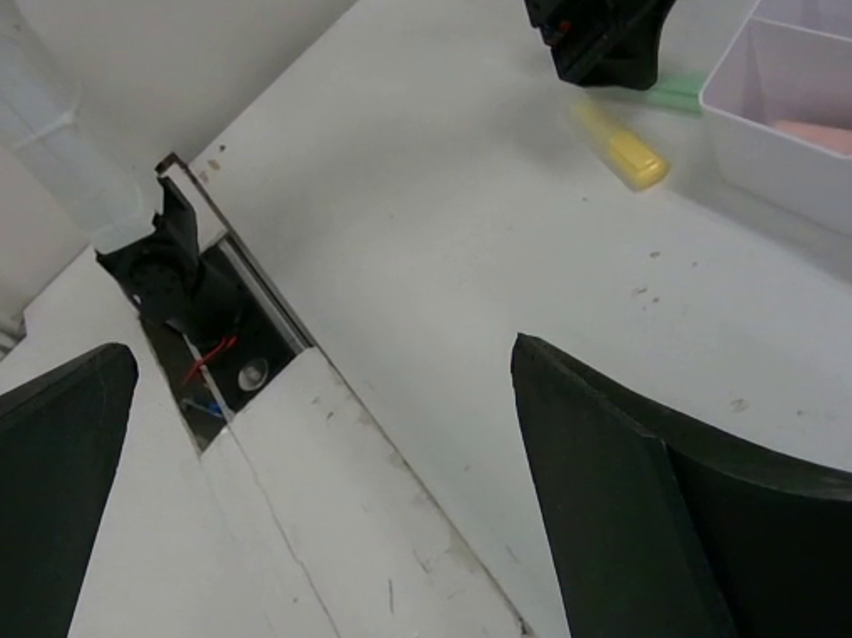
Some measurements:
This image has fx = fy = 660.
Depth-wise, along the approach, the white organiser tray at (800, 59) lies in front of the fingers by 23 centimetres.
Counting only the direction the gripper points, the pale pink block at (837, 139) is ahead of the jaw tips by 19 centimetres.
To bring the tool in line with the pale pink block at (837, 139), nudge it right.
